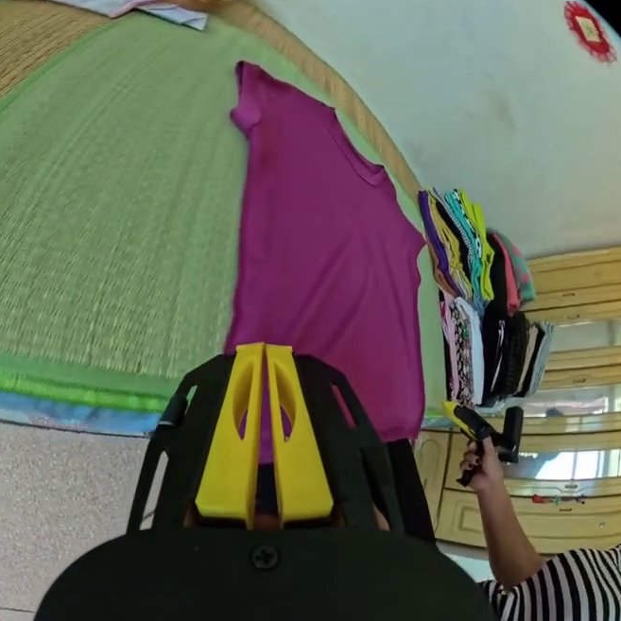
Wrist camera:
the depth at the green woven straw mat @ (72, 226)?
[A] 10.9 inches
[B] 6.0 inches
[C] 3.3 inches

[B]

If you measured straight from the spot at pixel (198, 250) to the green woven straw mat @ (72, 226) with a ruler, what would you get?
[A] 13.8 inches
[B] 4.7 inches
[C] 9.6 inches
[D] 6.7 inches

[B]

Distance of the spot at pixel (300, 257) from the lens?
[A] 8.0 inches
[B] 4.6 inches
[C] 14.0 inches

[C]

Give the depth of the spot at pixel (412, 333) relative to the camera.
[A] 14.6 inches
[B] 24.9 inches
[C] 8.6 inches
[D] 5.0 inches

[B]

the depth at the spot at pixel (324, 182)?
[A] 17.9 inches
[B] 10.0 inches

[A]

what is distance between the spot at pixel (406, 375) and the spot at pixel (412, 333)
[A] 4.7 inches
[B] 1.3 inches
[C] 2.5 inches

[A]

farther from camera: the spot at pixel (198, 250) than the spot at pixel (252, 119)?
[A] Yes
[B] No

[B]

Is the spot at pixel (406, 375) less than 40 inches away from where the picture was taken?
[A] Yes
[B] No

[A]

